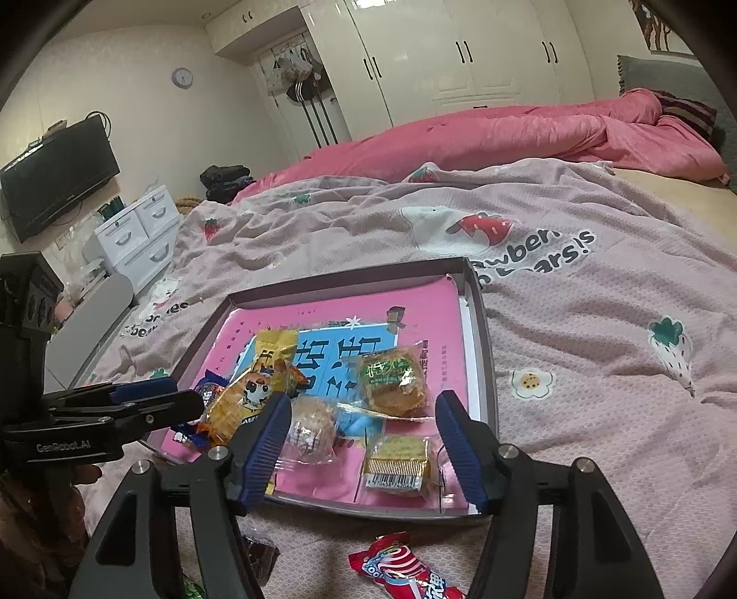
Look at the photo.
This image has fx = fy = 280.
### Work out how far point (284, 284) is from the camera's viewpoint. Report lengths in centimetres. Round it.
33

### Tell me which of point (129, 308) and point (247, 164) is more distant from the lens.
point (247, 164)

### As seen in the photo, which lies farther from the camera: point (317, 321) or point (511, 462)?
point (317, 321)

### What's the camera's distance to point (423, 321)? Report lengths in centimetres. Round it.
25

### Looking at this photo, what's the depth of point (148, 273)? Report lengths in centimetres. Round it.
114

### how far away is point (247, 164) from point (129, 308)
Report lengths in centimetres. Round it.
199

